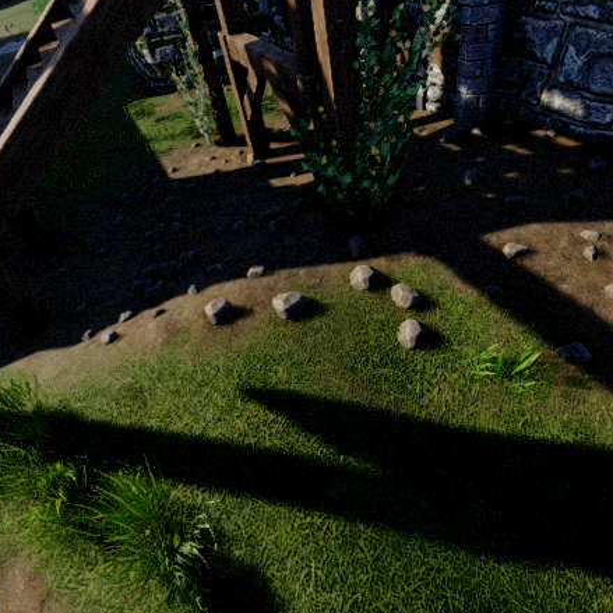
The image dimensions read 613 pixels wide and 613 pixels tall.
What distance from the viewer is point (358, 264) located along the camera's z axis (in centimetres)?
548

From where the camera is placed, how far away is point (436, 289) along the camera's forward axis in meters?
5.10

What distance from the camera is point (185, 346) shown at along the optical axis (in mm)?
4544

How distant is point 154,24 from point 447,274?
40.3 ft

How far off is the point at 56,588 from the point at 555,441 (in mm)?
4269

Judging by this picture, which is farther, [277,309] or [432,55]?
[432,55]

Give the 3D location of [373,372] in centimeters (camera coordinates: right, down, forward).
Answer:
(62, 63, 441)

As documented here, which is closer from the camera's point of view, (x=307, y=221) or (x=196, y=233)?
(x=307, y=221)

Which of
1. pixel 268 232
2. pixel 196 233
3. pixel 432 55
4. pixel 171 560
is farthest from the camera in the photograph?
pixel 432 55

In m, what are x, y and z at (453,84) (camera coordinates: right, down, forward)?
(2.54, -3.93, 8.17)

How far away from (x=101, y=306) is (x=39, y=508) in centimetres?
322

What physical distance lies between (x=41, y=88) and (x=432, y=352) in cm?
490

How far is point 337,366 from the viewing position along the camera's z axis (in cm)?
441

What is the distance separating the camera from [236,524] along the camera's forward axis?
137 inches

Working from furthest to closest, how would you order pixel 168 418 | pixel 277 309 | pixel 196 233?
pixel 196 233
pixel 277 309
pixel 168 418

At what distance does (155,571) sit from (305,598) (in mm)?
1167

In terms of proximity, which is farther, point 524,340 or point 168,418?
point 524,340

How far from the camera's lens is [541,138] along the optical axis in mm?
6901

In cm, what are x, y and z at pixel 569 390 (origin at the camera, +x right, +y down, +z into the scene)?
(229, 74, 426)

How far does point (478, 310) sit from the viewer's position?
16.0ft

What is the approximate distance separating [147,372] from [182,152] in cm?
805

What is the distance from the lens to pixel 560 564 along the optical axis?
3.54 metres

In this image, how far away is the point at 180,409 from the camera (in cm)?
407
